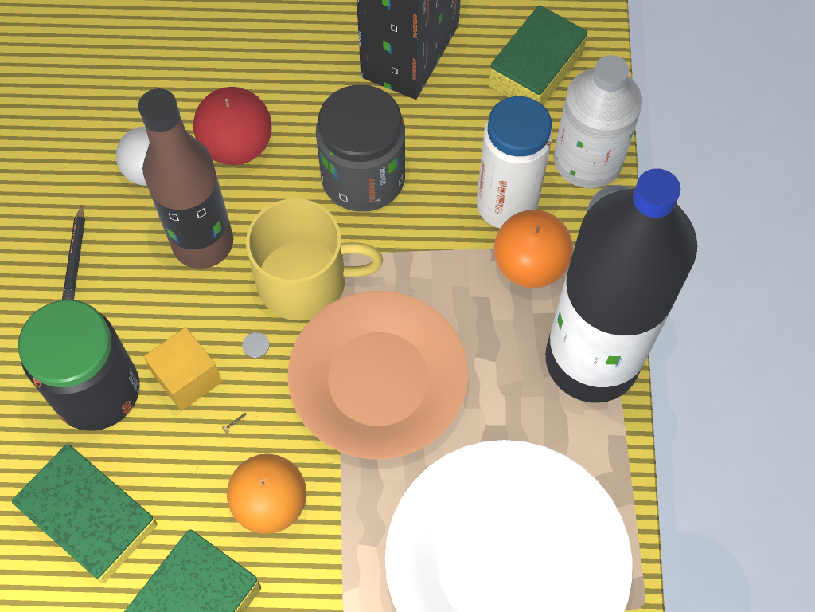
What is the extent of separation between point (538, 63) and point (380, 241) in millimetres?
241

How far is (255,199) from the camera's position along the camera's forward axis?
3.829 ft

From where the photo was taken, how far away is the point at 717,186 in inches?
76.27

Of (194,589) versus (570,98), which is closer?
(194,589)

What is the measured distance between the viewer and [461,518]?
103.2 cm

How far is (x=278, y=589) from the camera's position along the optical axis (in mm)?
1010

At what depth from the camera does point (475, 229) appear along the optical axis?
45.44 inches

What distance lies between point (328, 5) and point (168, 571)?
0.619m

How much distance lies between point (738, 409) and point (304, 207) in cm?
94.4

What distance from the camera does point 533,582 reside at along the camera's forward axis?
39.71 inches

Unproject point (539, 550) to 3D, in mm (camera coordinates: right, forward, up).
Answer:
(113, 1020, -209)

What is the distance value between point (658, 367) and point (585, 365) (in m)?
0.829

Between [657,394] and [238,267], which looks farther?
[657,394]

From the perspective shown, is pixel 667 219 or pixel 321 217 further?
pixel 321 217

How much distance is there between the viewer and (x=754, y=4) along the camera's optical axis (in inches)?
82.27

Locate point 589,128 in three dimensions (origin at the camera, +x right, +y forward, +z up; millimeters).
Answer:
(165, 1083, 161)

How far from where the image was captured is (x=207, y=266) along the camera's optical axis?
1134mm

